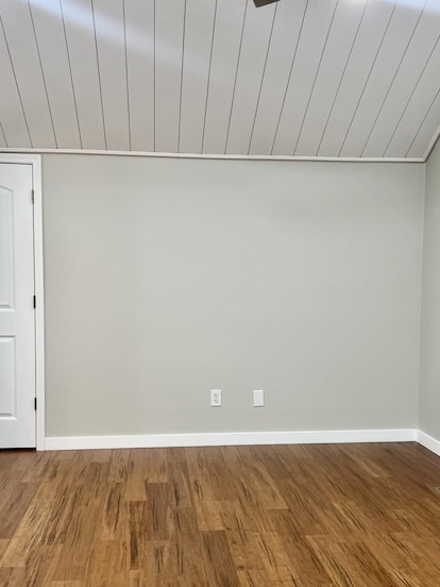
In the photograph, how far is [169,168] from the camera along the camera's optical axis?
452cm

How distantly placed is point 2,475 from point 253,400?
1.78 meters

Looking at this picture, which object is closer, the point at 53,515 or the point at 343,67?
the point at 53,515

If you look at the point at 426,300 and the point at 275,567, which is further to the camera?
the point at 426,300

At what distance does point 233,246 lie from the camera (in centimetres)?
456

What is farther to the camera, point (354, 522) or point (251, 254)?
point (251, 254)

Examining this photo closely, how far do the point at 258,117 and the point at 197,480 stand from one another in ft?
7.76

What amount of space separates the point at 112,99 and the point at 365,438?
9.62ft

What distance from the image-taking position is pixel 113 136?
14.2 feet

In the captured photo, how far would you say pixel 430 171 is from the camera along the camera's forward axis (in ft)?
15.0

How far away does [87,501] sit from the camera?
339 centimetres

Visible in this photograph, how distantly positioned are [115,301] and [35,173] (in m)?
1.02

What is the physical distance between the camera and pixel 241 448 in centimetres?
444

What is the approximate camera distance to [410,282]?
467 cm

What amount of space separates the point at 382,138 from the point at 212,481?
2.60 metres

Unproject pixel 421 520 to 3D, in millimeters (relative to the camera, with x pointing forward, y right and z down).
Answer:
(3093, 1023, 1151)

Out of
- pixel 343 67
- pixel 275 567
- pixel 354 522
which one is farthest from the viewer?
pixel 343 67

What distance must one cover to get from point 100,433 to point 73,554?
5.74 feet

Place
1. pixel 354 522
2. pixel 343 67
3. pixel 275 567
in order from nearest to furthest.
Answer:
pixel 275 567, pixel 354 522, pixel 343 67

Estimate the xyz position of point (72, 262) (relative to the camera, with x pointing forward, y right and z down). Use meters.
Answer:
(4.46, -1.03, -0.21)

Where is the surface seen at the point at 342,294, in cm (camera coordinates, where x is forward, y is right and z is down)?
(462, 90, 1)

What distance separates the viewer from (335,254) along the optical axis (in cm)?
461

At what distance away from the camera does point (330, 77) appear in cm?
398
